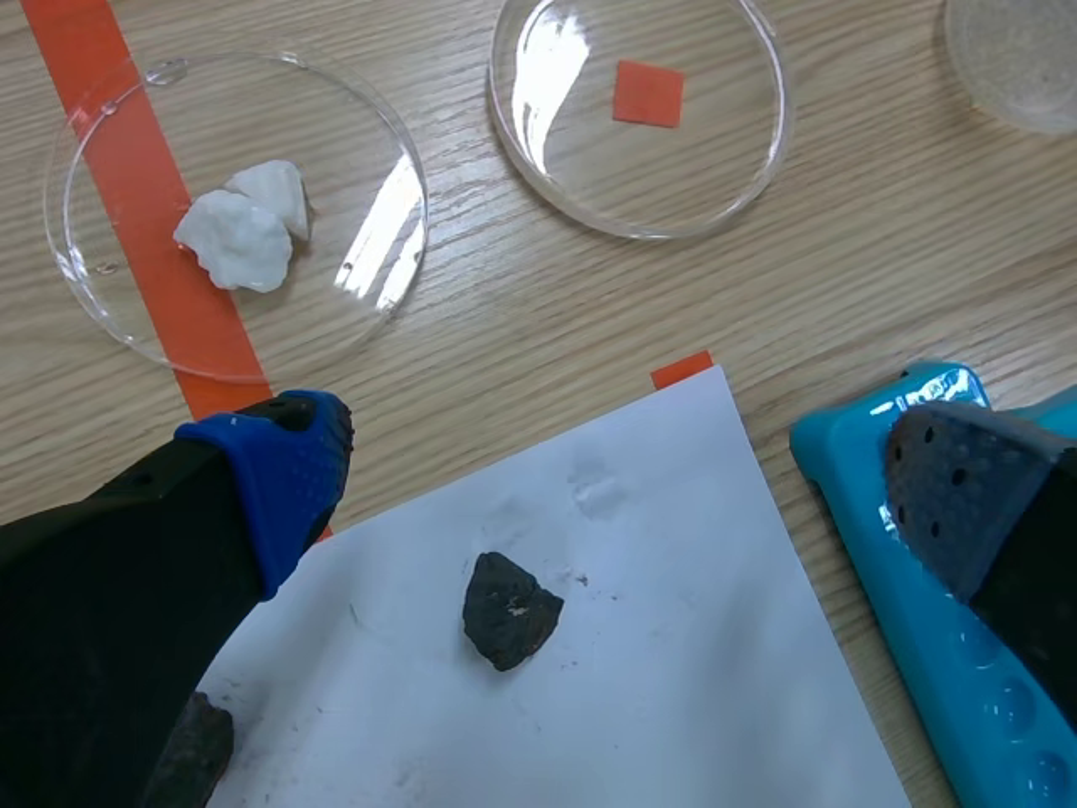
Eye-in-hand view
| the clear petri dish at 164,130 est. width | 97 millimeters |
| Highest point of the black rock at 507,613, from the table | 16 millimeters |
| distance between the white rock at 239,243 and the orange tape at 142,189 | 35 millimeters |
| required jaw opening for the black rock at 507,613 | 24 millimeters |
